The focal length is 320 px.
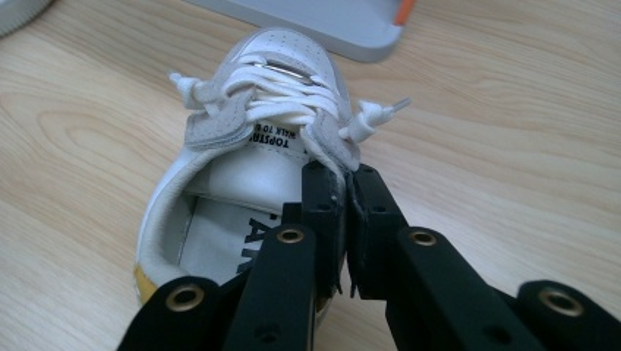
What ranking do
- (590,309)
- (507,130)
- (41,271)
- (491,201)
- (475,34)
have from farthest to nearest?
(475,34) > (507,130) > (491,201) > (41,271) > (590,309)

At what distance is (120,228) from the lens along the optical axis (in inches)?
6.06

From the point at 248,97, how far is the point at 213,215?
45 mm

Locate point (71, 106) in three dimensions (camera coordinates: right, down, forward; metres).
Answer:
(-0.139, -0.040, 0.184)

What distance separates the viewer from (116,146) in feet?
0.569

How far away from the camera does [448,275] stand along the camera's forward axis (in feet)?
0.198

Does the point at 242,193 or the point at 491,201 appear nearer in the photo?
the point at 242,193

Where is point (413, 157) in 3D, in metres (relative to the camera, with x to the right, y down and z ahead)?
(0.059, -0.010, 0.181)

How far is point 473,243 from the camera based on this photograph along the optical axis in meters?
0.161

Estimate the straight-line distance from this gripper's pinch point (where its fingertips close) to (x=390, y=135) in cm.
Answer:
8.9

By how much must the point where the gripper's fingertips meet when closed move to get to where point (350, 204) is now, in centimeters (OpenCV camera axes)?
(0.3, 0.2, -2.0)

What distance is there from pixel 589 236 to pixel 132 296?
0.749ft

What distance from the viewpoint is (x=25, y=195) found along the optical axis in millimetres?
158

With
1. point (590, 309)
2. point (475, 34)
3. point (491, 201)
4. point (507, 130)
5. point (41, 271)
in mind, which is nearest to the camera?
point (590, 309)

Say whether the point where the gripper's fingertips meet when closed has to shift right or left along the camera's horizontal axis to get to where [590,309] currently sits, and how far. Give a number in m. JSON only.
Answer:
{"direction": "right", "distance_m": 0.039}

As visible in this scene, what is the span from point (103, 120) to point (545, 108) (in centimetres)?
27.1

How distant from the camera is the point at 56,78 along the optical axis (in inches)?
7.55

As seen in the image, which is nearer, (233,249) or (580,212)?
(233,249)

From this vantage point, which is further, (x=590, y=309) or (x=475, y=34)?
(x=475, y=34)

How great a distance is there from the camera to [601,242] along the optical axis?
0.165m

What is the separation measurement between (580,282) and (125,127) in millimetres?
251

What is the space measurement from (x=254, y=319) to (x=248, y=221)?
0.209ft

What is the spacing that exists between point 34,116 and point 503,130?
0.275 m

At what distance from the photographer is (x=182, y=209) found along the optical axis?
0.107 m

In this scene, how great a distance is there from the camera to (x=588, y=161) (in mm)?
187

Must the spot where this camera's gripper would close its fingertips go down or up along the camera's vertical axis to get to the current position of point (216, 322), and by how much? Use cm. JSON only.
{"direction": "down", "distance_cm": 1.9}

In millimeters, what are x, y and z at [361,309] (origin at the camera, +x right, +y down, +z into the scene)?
(23, 61, 144)
